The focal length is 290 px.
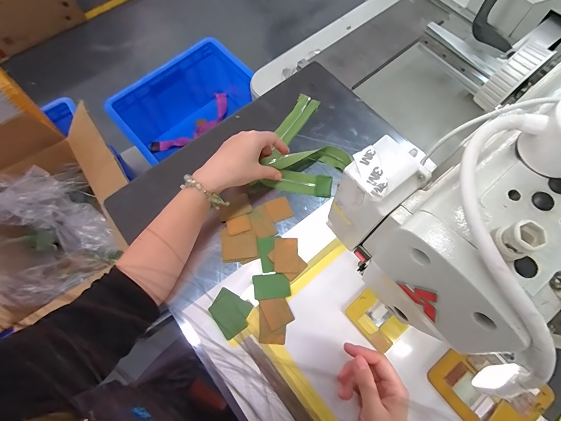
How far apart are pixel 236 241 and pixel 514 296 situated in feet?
1.13

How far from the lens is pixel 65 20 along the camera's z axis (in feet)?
5.76

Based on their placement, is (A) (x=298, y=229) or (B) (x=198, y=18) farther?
(B) (x=198, y=18)

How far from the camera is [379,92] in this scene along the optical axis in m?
0.55

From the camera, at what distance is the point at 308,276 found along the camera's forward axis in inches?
16.65

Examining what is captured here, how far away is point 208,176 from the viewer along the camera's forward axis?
1.244 feet

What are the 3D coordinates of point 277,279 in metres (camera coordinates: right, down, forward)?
(-0.004, 0.098, 0.419)

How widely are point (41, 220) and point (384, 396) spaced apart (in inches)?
32.35

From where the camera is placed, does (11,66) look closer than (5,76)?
No

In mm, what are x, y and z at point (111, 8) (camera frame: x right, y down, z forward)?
(-1061, -1270, 1848)

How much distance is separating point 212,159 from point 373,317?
30.5 centimetres

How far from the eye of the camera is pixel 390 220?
214 millimetres

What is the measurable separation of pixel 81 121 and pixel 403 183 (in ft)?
2.40

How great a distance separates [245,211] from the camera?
46.0 centimetres

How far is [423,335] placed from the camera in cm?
39.3

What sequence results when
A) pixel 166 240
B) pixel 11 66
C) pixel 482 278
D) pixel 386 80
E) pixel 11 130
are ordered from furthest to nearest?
pixel 11 66 > pixel 11 130 > pixel 386 80 > pixel 166 240 > pixel 482 278

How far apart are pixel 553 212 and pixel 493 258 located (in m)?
0.06

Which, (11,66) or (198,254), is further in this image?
(11,66)

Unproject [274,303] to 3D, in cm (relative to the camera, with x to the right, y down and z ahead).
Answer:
(-0.9, 13.0, 41.0)

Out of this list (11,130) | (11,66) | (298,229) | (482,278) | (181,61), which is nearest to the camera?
(482,278)

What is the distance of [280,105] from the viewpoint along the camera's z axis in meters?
0.53

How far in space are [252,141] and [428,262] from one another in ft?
0.93

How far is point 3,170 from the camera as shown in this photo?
2.368 ft
